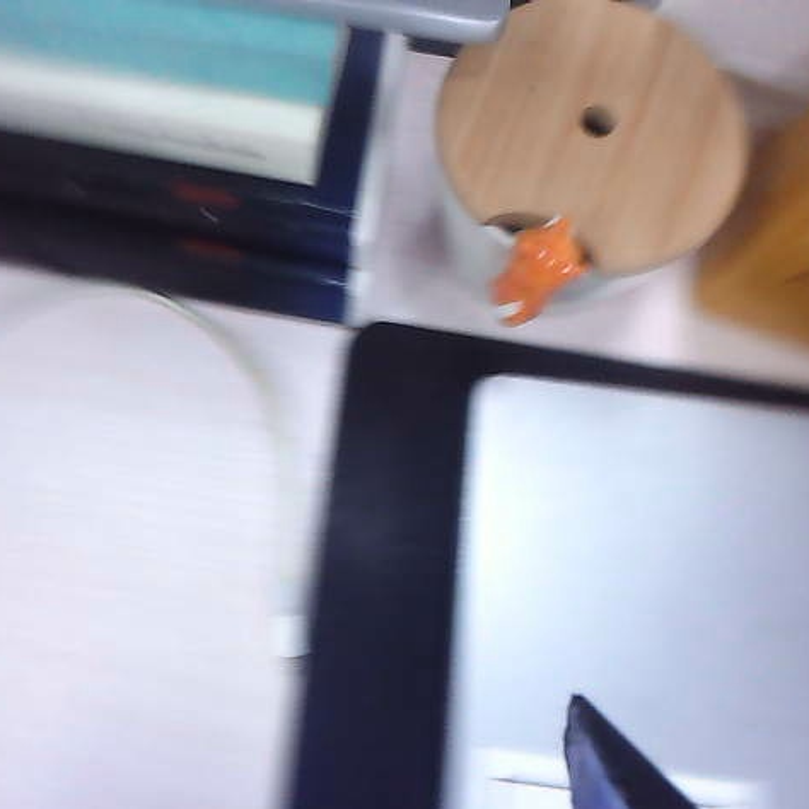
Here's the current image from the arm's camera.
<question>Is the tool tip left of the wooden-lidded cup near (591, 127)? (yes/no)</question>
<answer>Yes.</answer>
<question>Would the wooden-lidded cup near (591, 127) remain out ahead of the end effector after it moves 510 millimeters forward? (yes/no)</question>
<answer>No.</answer>
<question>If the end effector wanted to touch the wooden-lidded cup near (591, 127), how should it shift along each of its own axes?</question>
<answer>88 millimeters right, 24 millimeters up, 215 millimeters forward.</answer>
